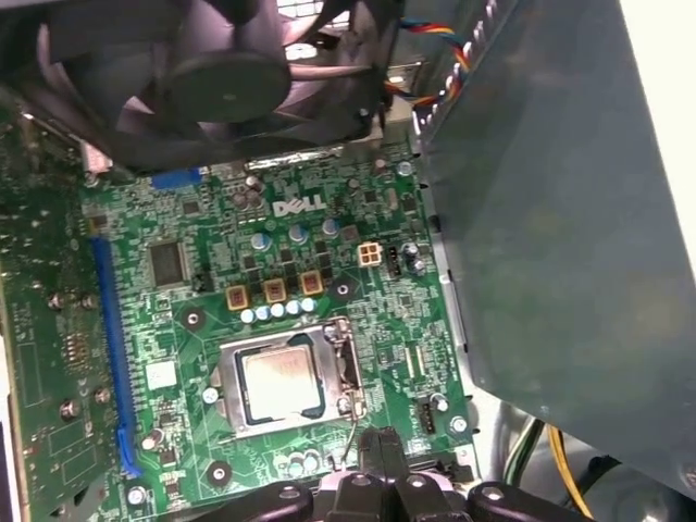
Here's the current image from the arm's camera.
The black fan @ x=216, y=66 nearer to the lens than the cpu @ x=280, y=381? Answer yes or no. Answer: yes
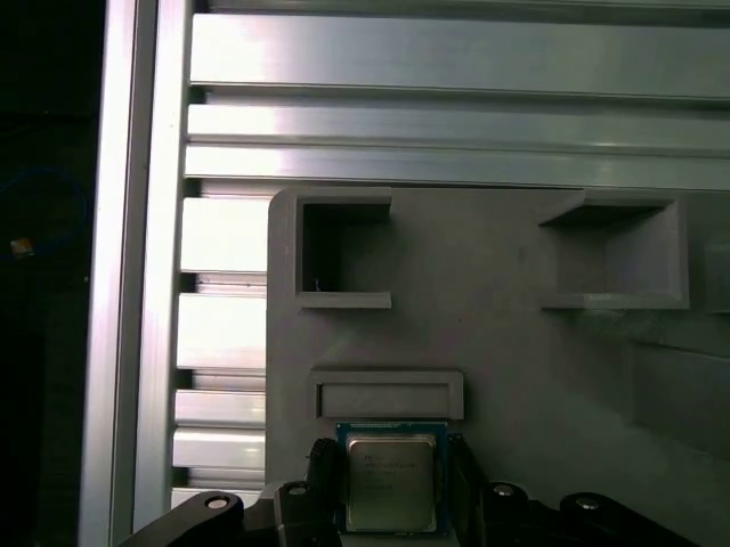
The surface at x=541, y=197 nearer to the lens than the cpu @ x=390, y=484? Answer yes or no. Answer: no
